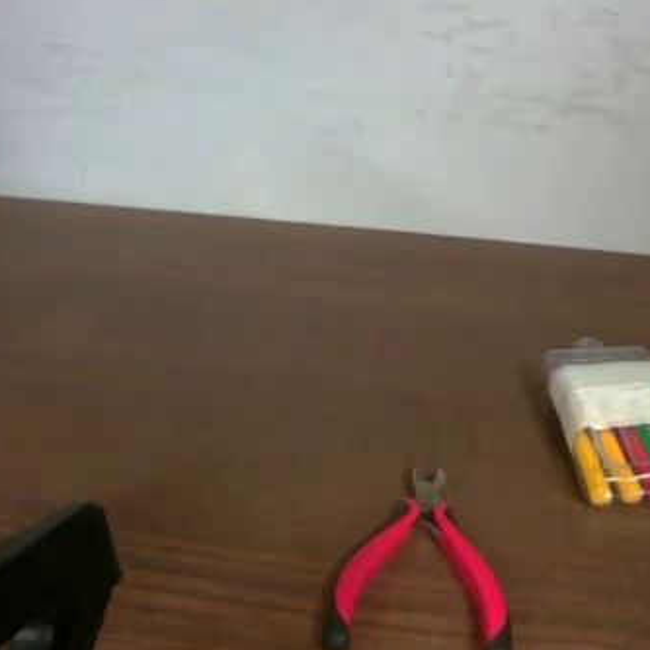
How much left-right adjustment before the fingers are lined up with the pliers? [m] 0.007 m to the right
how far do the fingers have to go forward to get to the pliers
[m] roughly 0.169 m
